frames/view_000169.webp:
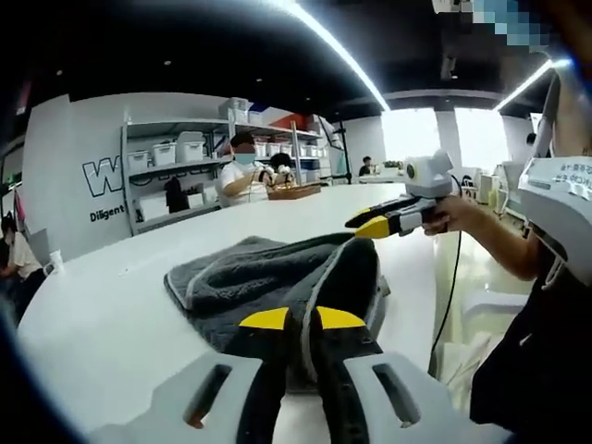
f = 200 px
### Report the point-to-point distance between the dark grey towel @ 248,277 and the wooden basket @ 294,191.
1.06 m.

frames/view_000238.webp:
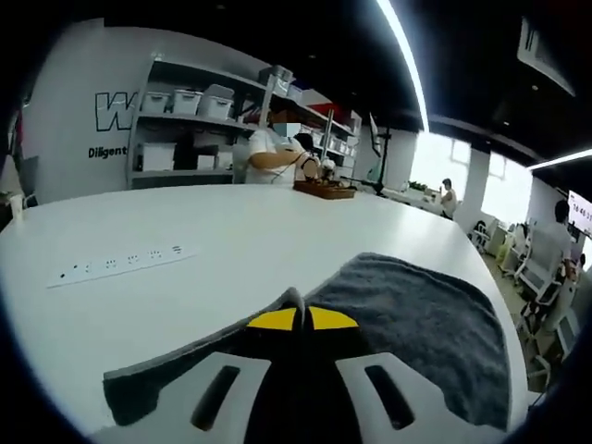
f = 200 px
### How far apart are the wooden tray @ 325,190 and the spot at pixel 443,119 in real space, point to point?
4.90 m.

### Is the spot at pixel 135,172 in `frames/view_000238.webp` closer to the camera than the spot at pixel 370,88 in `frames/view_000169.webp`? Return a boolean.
True

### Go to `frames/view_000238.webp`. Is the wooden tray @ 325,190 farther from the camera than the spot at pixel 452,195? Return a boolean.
False

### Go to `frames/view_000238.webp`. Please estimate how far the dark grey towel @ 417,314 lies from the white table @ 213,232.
0.40 m.

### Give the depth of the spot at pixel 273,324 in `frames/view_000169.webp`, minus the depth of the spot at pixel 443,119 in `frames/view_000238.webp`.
-3.34 m.

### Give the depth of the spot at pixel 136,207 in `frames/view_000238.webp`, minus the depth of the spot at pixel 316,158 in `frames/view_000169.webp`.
-3.94 m.

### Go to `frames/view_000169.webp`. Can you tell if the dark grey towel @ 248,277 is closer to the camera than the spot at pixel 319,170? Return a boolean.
True

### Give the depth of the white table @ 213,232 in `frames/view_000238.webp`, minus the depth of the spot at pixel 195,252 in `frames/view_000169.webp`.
-0.08 m.

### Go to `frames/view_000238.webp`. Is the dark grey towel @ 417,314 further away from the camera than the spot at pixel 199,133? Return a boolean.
False

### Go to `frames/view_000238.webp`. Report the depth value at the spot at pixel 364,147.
5.49 m.

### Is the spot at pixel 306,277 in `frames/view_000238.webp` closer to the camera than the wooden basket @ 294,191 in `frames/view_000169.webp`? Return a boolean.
True

